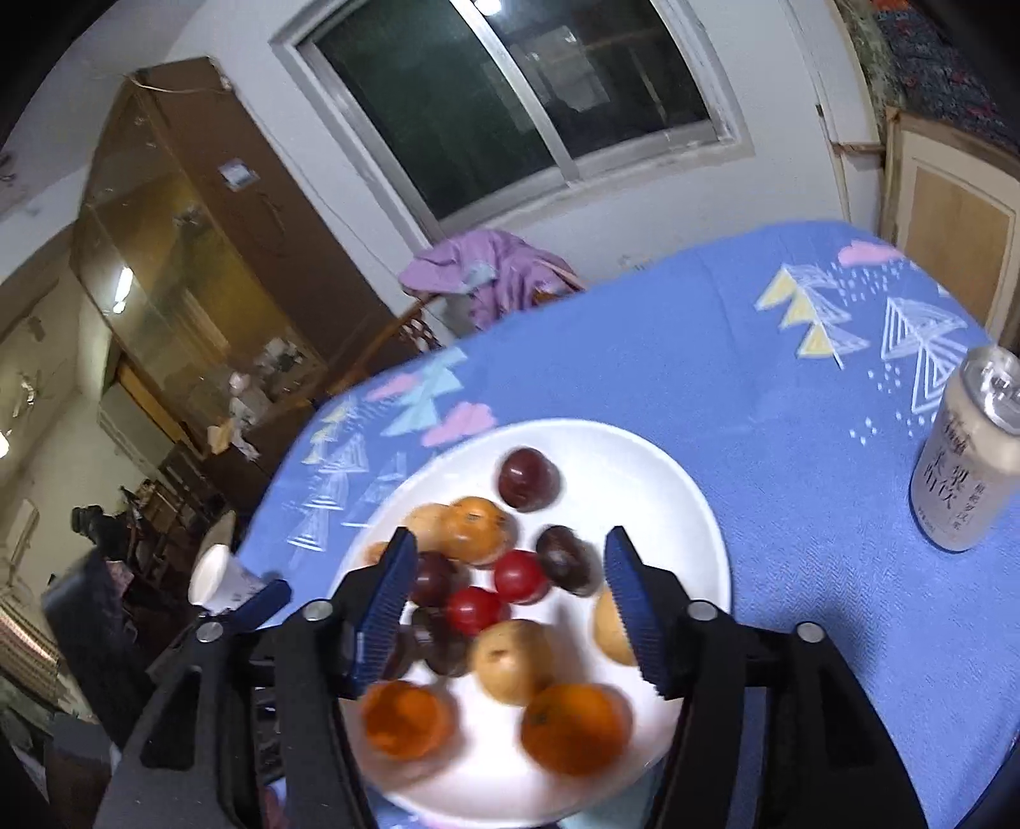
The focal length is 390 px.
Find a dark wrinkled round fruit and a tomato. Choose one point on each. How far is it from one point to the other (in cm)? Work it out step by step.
Dark wrinkled round fruit: at (529, 482), depth ≈ 24.2 cm
Tomato: at (518, 579), depth ≈ 20.0 cm
Difference in the image plane ≈ 4.9 cm
Depth difference = 24.2 − 20.0 = 4.2 cm
Straight-line distance = √(difference in the image plane² + depth difference²) = √(4.9² + 4.2²) = 6.5 cm
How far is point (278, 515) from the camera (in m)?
0.46
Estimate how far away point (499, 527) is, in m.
0.23
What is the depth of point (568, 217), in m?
1.07
